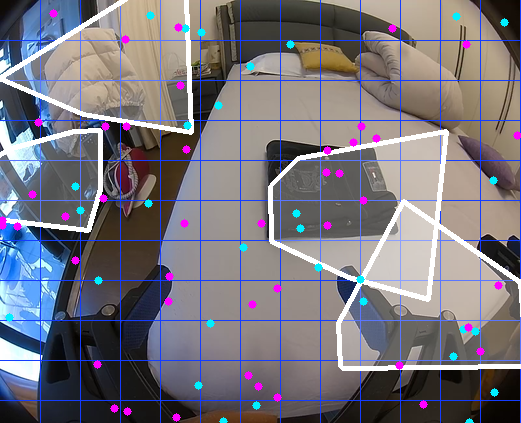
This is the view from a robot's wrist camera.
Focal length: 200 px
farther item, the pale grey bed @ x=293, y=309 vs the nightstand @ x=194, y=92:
the nightstand
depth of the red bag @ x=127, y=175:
0.972 metres
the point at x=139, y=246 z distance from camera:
0.988 metres
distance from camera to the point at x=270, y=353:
0.213 metres
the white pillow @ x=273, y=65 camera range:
1.104 metres
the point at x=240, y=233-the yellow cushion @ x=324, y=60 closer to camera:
the point at x=240, y=233
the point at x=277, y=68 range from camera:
1.096 metres
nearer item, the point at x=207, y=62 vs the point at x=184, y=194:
the point at x=184, y=194
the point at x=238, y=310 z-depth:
0.252 metres
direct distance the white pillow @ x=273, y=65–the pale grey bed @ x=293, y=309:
1.450 metres
